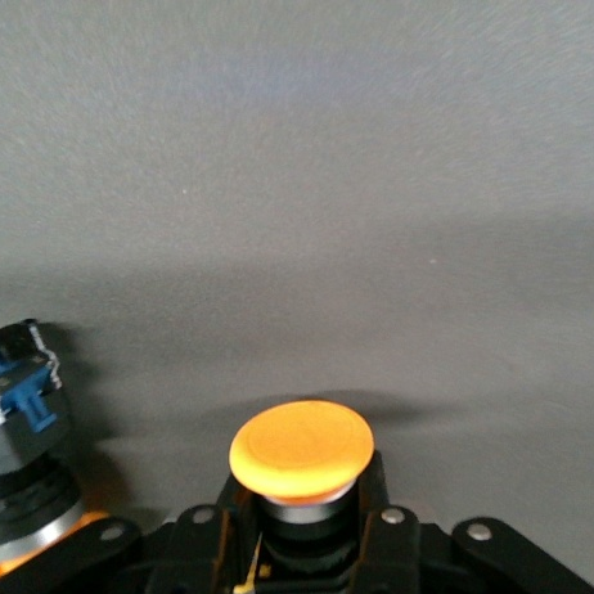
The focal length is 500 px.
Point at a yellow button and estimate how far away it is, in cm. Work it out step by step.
Pixel: (305, 449)
Endpoints: (230, 451), (373, 451)
Span in pixels = 373 − 230 = 143 px
True span ≈ 3.9 cm
Depth = focal length × true span / span in pixels = 500 × 3.9 / 143 = 13.6 cm
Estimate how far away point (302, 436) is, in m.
0.14
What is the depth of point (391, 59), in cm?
14.0
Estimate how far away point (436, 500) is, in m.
0.18
